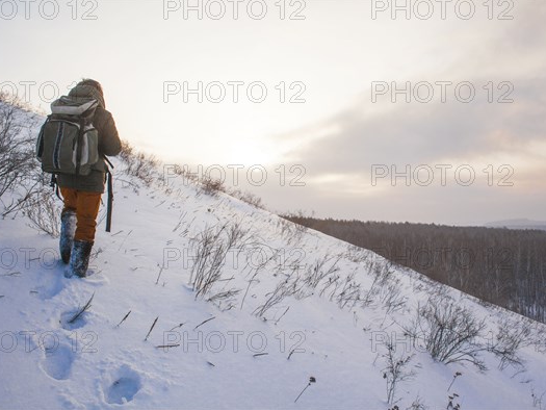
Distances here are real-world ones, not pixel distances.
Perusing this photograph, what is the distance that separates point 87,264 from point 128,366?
1131mm

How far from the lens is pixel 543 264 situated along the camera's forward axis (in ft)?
172

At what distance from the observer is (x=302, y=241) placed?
9.79 m

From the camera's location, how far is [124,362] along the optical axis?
2.08 meters

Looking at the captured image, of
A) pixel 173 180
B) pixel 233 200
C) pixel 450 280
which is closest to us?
pixel 173 180

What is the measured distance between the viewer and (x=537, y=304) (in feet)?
150

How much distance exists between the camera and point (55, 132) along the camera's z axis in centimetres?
245

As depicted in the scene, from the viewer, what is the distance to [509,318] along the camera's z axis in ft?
45.2

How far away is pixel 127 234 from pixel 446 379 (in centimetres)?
424

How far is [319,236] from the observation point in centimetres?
1317

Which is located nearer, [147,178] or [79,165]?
[79,165]

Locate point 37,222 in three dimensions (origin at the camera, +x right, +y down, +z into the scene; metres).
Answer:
(-2.47, 0.18, 3.27)

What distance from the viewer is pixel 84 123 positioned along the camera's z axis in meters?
2.54

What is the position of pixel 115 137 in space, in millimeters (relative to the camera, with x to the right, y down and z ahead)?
(-1400, -596, 2794)

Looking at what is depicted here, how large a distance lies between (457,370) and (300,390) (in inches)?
112

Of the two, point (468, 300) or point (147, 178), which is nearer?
point (147, 178)

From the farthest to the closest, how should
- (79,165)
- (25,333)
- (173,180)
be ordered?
(173,180) → (79,165) → (25,333)

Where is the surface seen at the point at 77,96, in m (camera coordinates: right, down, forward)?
(-1.67, -0.93, 2.67)

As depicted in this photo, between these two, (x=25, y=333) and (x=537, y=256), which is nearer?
(x=25, y=333)

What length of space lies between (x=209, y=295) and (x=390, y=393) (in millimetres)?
1856

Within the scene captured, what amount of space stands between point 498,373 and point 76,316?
5838 mm

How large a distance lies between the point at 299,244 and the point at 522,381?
207 inches

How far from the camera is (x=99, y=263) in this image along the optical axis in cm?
305
